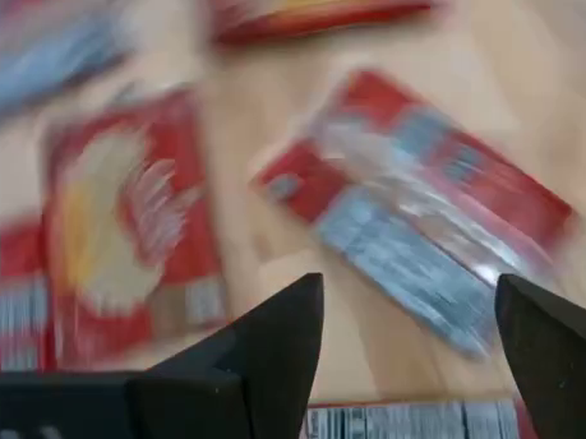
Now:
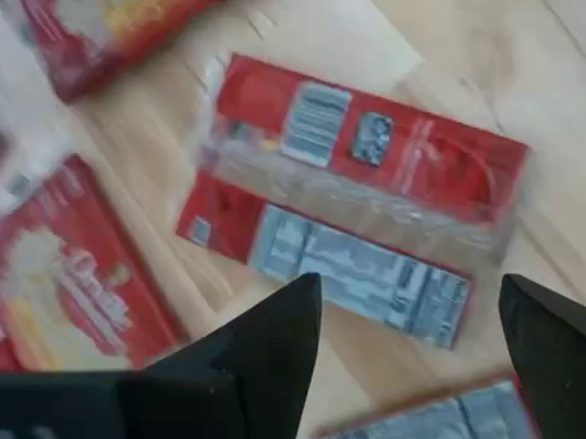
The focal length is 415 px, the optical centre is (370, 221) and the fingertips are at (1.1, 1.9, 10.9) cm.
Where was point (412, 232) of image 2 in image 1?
[468, 245]
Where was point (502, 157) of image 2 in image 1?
[553, 211]
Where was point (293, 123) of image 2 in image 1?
[399, 128]
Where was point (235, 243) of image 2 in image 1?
[308, 205]
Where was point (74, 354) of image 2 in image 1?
[108, 253]
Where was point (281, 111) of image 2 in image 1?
[392, 117]
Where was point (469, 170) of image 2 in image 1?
[526, 212]
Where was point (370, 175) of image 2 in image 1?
[448, 188]
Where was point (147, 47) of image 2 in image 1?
[298, 31]
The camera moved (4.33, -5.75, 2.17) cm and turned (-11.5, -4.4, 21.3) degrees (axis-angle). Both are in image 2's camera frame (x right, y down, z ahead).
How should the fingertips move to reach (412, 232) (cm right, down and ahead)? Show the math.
Same point in image 1: (468, 245)
Lens distortion: small
Without the rotation = (468, 245) rotated by (11.5, 4.4, -21.3) degrees = (490, 118)
Shift in y = 118 - 232 = -114 px
Pixels from centre = 118 - 221 = -103 px
Depth = (focal length * move down - pixels from centre * move ahead) / shift = (415 * (-5.75) - (-103) * 2.17) / (-114) = (-2386.25 - (-223.51)) / (-114) = -2162.74 / (-114) = 19.0 cm
Right of the camera = (x - centre x) * depth / focal length = (412 - 370) * 19.0 / 415 = 1.9 cm
Down from the camera = (y - centre y) * depth / focal length = (232 - 221) * 19.0 / 415 = 0.5 cm
Offset = (right, down, depth) - fingertips = (1.9, 0.5, 19.0) - (1.1, 1.9, 10.9) = (0.8, -1.4, 8.1) cm
Is that point where the fingertips would close? no
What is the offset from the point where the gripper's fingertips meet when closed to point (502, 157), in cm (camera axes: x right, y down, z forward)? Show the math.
Same point in image 1: (553, 211)
Lens distortion: small
Without the rotation = (553, 211) rotated by (11.5, 4.4, -21.3) degrees = (567, 48)
Shift in y = 48 - 157 = -109 px
Pixels from centre = 48 - 221 = -173 px
Depth = (focal length * move down - pixels from centre * move ahead) / shift = (415 * (-5.75) - (-173) * 2.17) / (-109) = (-2386.25 - (-375.41)) / (-109) = -2010.84 / (-109) = 18.4 cm
Right of the camera = (x - centre x) * depth / focal length = (502 - 370) * 18.4 / 415 = 5.9 cm
Down from the camera = (y - centre y) * depth / focal length = (157 - 221) * 18.4 / 415 = -2.8 cm
Offset = (right, down, depth) - fingertips = (5.9, -2.8, 18.4) - (1.1, 1.9, 10.9) = (4.8, -4.7, 7.5) cm
Is that point where the fingertips would close? no
